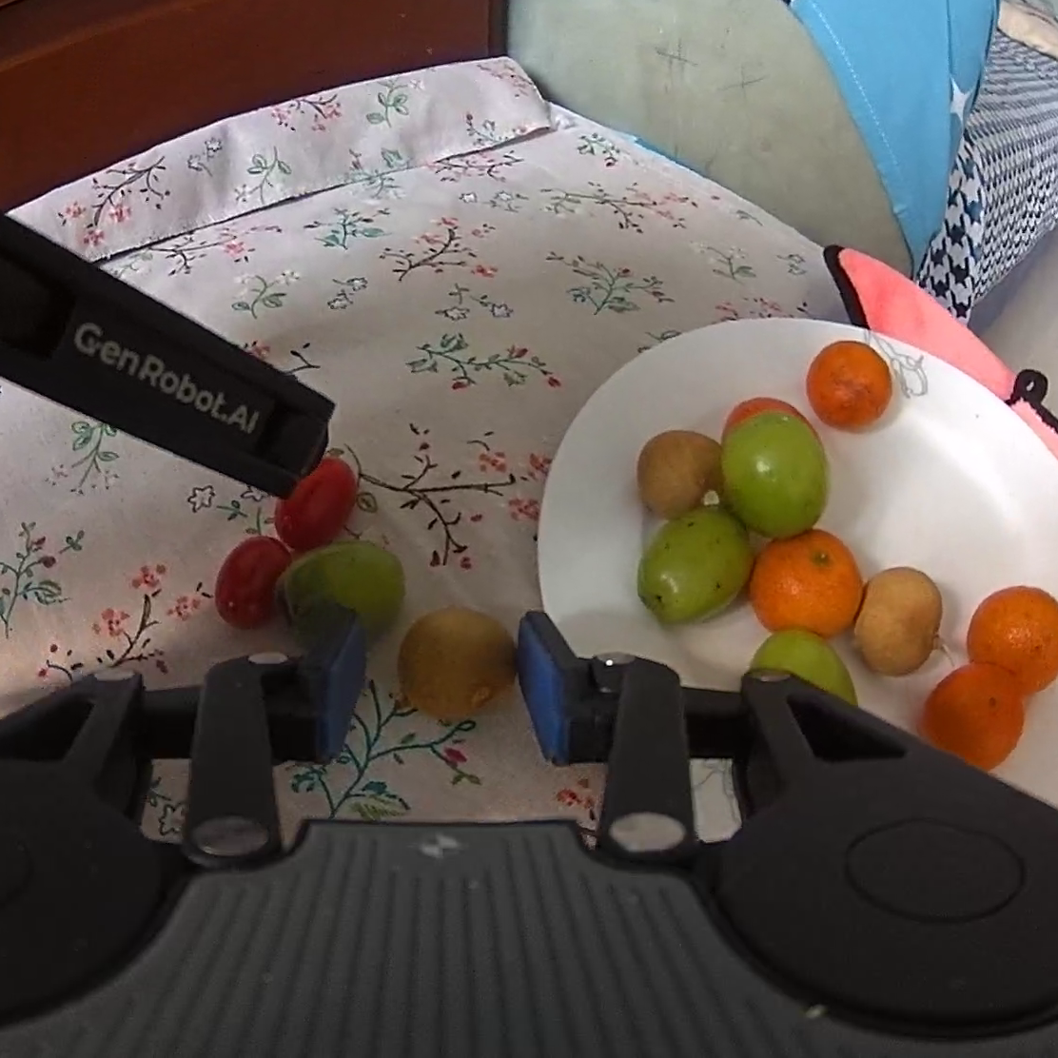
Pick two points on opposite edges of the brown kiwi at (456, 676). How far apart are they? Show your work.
True span ≈ 2.9 cm
Edges: (456, 606), (456, 721)
Span in pixels = 721 − 606 = 115 px
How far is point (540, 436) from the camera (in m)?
0.235
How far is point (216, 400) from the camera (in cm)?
10.5
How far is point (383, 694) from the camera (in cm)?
17.5
